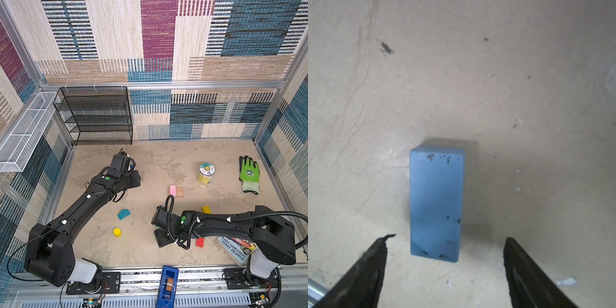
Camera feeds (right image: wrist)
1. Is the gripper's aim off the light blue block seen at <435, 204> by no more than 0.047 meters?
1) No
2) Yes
2
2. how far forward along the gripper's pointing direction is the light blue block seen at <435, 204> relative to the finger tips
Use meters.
0.009 meters.
